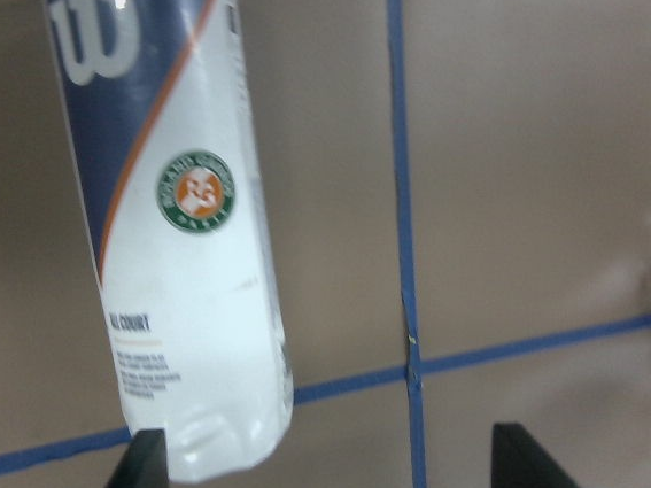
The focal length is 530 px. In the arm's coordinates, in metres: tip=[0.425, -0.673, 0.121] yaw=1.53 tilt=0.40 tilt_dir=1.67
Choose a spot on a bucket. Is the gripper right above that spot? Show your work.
Bucket: at (186, 232)
Spot straight below the gripper: (265, 388)
Gap right in the image ≈ -0.031 m
Gap up in the image ≈ 0.063 m
Image right, in the arm's axes = (cos(yaw), sin(yaw)) = (cos(1.53), sin(1.53)) = (0.041, 0.999)
Image up, in the arm's axes = (-sin(yaw), cos(yaw)) = (-0.999, 0.041)
Move = gap right * image right + gap up * image up = -0.031 * (0.041, 0.999) + 0.063 * (-0.999, 0.041) = (-0.064, -0.028) m
Goal = tip + move = (0.425, -0.673) + (-0.064, -0.028) = (0.361, -0.701) m
Distance to move = sqrt((-0.064)^2 + (-0.028)^2) = 0.070 m
Lined up (within 0.02 m)? 0.070 >= 0.02, so no
